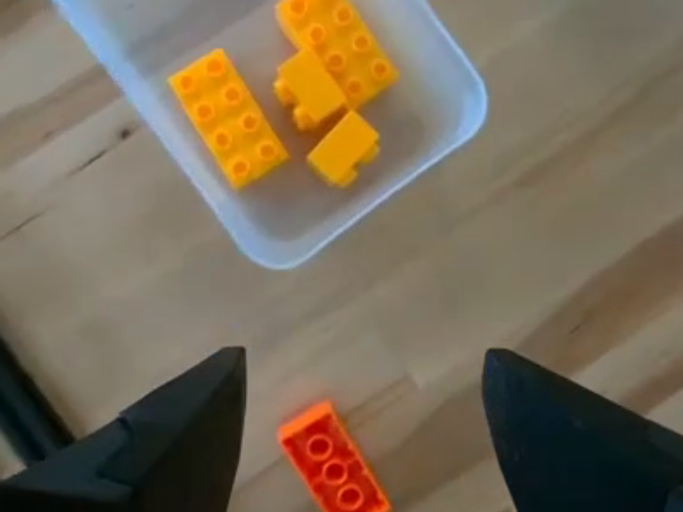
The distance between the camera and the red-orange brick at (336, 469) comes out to 292 mm.
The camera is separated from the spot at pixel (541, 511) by 85 mm.
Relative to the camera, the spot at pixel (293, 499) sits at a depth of 308 mm.
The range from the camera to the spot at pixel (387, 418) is 313 mm.
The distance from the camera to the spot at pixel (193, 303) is 300 mm.
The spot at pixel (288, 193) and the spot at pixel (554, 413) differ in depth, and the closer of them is the spot at pixel (554, 413).
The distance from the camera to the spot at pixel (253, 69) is 299 mm.
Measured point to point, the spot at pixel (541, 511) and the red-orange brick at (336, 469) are 223 mm apart.
